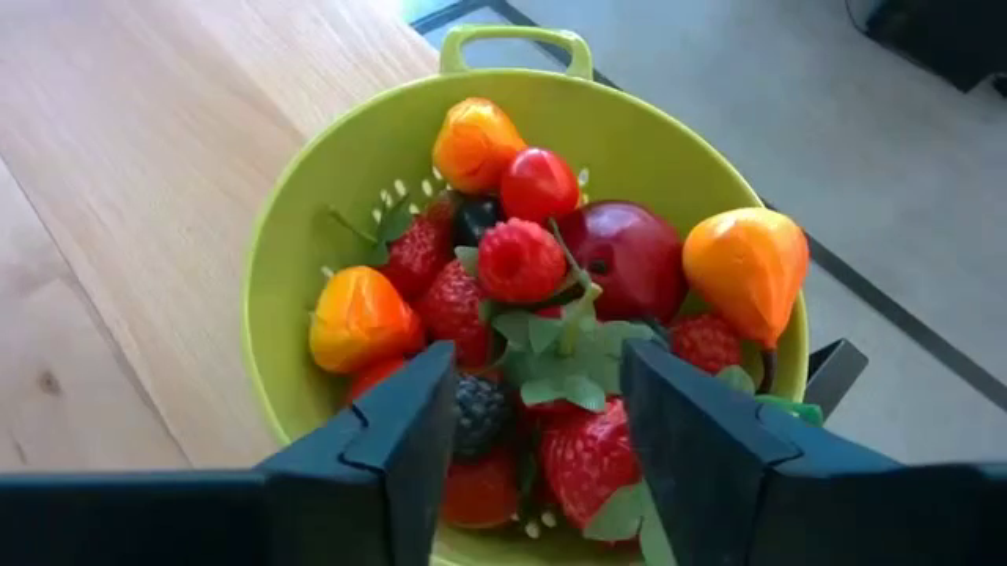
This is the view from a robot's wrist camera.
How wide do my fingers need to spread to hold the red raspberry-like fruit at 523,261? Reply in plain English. The physical width of the red raspberry-like fruit at 523,261 comes out to 2.3cm.
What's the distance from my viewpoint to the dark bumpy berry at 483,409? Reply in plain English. The dark bumpy berry at 483,409 is at a depth of 12.7cm.
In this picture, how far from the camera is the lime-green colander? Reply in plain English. Measured from the camera, the lime-green colander is 18.1cm away.
